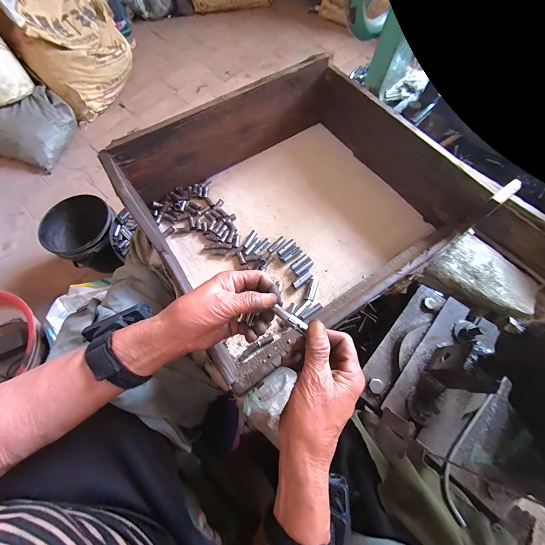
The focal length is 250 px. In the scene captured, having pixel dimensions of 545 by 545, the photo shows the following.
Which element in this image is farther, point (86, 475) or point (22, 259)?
point (22, 259)

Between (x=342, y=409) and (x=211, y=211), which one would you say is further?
(x=211, y=211)

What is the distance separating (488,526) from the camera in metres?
0.29

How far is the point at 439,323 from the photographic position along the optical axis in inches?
14.37

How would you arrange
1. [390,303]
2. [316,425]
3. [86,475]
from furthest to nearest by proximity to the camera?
[390,303]
[86,475]
[316,425]

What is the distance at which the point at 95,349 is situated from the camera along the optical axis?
24.2cm

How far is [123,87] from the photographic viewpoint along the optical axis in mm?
1268

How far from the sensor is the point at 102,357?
239 millimetres

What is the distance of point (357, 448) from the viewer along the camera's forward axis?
0.33 m

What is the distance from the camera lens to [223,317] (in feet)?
0.81

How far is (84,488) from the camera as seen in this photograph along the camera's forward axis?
316 millimetres

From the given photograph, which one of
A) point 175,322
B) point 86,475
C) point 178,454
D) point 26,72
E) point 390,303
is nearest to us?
point 175,322

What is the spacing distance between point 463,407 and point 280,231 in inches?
14.57

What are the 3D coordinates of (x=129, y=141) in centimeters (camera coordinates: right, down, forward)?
(-21.6, -19.8, 37.5)

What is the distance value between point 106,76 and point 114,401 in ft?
4.89

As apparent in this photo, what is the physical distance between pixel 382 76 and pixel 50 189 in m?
1.25

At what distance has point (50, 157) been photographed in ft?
3.41

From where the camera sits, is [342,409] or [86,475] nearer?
[342,409]

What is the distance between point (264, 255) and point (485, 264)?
14.23 inches

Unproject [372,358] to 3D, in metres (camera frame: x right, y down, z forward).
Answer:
(0.146, 0.126, 0.364)

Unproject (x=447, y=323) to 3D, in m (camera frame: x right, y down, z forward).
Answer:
(0.255, 0.075, 0.364)

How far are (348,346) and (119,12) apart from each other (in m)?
2.23

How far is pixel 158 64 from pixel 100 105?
355 mm
